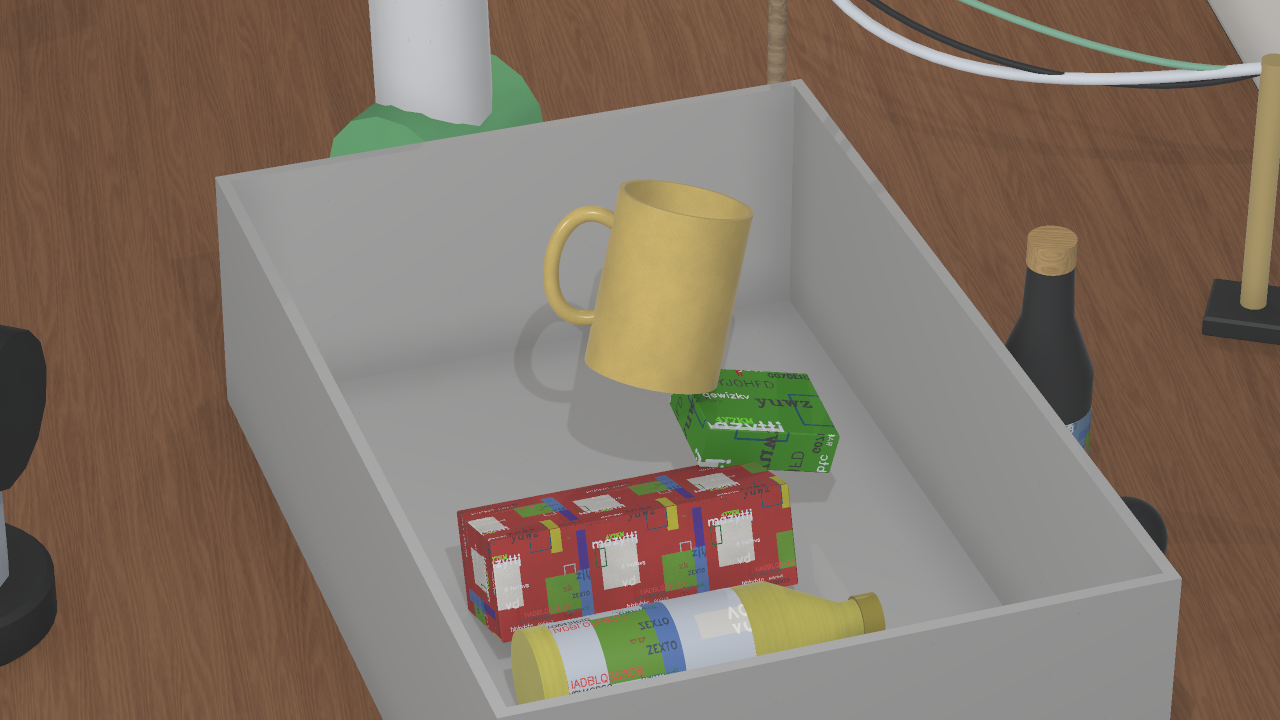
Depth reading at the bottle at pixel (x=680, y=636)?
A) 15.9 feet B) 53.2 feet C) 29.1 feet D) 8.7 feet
D
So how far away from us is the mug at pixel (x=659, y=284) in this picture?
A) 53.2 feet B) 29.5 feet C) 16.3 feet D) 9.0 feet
D
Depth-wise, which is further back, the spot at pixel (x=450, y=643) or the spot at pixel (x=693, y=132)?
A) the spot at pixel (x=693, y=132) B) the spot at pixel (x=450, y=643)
A
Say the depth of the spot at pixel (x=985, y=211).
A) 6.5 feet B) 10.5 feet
B
